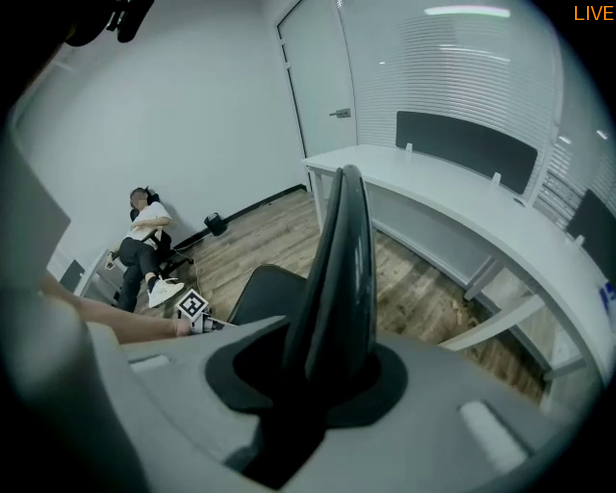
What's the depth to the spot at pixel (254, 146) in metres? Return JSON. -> {"result_m": 1.57}
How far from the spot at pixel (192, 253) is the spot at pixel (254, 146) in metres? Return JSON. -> {"result_m": 1.63}
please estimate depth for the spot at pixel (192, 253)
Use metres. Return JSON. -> {"result_m": 1.63}
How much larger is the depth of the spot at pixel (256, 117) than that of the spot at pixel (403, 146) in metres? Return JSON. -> {"result_m": 0.64}
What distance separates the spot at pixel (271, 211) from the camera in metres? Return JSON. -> {"result_m": 1.97}
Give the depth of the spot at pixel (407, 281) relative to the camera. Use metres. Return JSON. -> {"result_m": 0.94}
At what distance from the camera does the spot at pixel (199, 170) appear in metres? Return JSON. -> {"result_m": 1.39}
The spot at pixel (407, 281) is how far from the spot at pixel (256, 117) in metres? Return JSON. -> {"result_m": 2.33}
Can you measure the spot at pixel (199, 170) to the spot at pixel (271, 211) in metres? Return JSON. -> {"result_m": 1.08}
